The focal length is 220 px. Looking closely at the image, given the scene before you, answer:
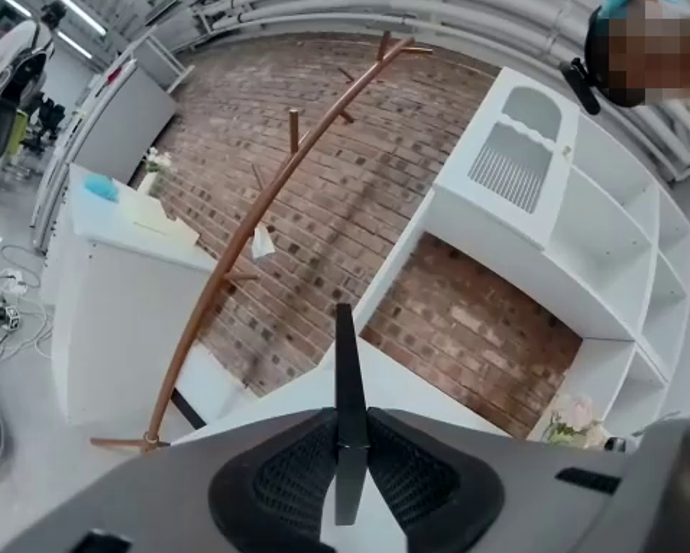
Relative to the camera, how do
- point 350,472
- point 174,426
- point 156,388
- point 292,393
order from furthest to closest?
point 174,426 > point 156,388 > point 292,393 > point 350,472

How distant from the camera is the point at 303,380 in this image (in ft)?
1.257

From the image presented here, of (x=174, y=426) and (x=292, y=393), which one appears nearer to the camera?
(x=292, y=393)

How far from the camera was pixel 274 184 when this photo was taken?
460 mm

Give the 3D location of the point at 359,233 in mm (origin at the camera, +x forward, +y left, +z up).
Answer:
(829, -55, 164)

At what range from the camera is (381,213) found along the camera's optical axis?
0.827m

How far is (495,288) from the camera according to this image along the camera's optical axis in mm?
682

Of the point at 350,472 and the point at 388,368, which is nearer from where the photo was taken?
the point at 350,472

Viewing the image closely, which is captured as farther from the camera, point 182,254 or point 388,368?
point 182,254

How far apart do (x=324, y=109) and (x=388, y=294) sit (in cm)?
99.6

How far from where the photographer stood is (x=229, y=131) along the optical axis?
1137 mm

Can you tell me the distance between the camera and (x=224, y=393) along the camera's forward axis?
2.608 ft

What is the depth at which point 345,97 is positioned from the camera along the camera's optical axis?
0.472 m

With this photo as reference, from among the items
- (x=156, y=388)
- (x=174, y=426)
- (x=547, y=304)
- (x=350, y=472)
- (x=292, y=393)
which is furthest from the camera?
(x=174, y=426)

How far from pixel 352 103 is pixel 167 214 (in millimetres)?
1228

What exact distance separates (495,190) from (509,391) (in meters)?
0.670

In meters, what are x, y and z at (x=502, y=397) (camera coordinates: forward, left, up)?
(0.601, -0.561, -0.418)

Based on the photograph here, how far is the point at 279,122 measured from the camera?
104.8 centimetres

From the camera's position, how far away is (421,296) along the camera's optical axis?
737mm

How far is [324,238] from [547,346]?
0.943 m

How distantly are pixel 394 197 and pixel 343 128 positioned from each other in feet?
1.501

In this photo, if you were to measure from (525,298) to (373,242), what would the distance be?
0.598m

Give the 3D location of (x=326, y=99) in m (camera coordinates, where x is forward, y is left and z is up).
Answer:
(1.014, 0.102, 0.953)
